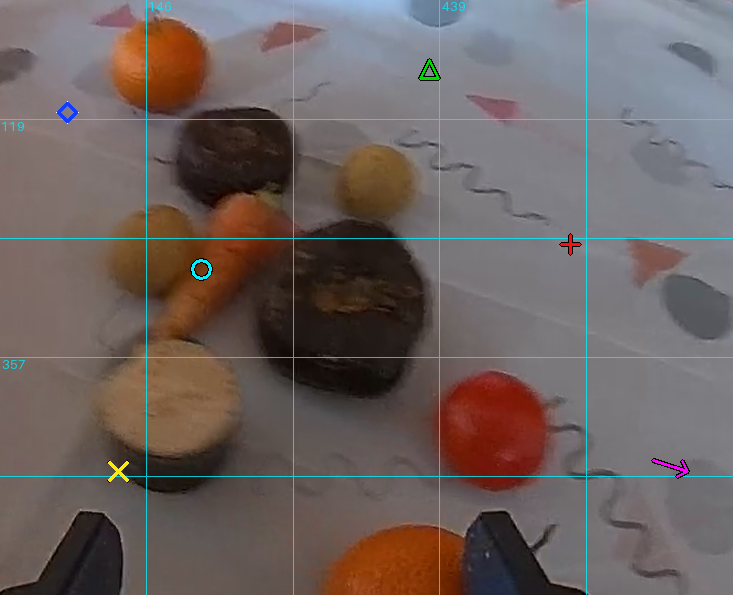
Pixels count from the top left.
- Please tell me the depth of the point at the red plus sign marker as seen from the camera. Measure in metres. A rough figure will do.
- 0.24 metres
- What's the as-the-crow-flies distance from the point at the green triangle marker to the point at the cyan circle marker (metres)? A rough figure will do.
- 0.16 metres
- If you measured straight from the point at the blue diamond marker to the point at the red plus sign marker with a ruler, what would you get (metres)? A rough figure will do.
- 0.20 metres
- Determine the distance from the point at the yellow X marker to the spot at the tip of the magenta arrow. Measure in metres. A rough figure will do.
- 0.16 metres
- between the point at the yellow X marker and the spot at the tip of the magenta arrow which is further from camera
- the spot at the tip of the magenta arrow
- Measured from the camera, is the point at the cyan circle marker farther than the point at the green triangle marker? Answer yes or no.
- no
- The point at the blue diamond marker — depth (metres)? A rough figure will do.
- 0.25 metres
